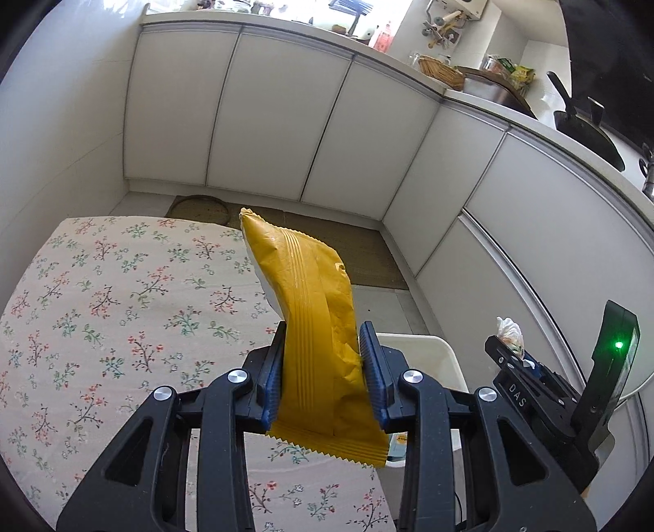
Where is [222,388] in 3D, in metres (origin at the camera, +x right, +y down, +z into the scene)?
(-0.033, 0.038, 0.069)

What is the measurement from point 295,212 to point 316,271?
1016 mm

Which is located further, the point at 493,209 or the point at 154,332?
the point at 493,209

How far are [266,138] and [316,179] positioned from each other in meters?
0.262

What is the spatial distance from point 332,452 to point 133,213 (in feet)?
3.476

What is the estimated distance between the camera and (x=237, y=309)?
353 millimetres

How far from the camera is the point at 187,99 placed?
0.633 metres

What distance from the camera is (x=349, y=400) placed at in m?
0.089

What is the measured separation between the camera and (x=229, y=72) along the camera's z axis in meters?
0.607

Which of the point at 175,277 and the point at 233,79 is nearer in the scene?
the point at 175,277

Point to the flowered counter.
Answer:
[101, 294]

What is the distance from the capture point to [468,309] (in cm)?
64.1

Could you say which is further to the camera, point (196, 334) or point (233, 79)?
point (233, 79)

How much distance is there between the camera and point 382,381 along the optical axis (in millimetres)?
76

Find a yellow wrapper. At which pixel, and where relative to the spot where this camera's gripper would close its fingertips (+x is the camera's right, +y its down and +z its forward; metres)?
(310, 311), offset (-0.006, -0.018, -0.036)

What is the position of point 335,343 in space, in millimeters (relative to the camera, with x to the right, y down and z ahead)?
(3, 30, 96)

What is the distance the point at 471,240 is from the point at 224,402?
763mm

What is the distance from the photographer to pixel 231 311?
345 mm

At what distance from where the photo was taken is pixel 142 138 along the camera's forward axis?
676 millimetres
